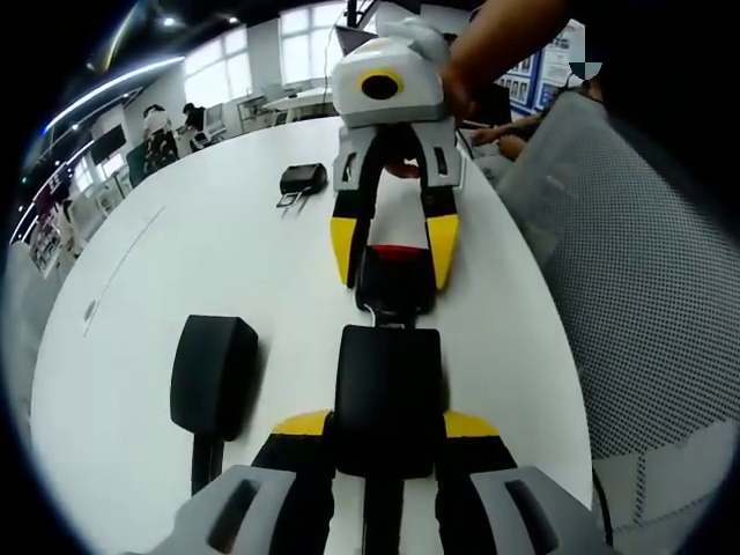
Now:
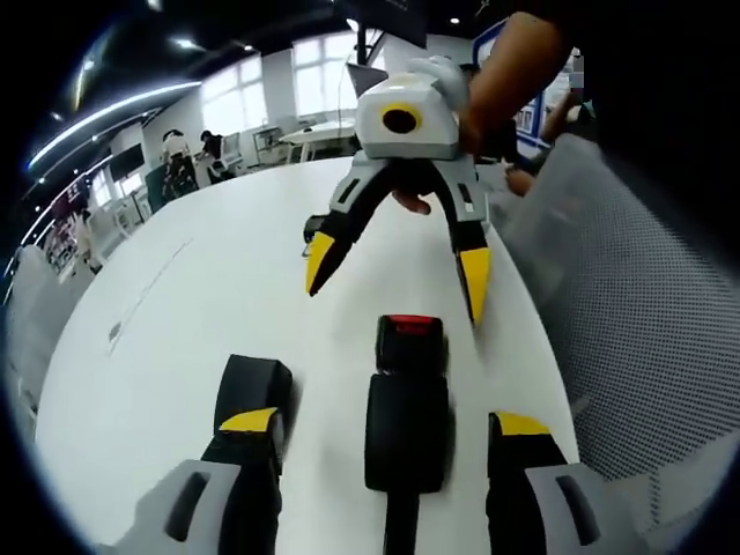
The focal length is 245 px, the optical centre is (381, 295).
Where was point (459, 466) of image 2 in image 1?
hidden
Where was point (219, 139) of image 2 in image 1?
[201, 111]
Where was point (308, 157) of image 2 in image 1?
[292, 122]
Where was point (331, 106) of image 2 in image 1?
[317, 74]
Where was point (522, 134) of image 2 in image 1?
[516, 105]
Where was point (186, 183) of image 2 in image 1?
[168, 157]
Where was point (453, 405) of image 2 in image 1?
[446, 367]
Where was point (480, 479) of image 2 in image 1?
hidden
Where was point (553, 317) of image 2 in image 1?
[552, 275]
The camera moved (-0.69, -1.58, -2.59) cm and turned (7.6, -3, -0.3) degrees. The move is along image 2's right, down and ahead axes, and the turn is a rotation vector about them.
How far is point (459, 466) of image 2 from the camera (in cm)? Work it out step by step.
Same point in image 1: hidden, so can't triangulate
Depth by eye ~ 12.3 cm
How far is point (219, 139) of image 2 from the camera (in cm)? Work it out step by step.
Same point in image 1: (201, 111)
Lens distortion: too large to triangulate
Depth by eye ~ 281.8 cm
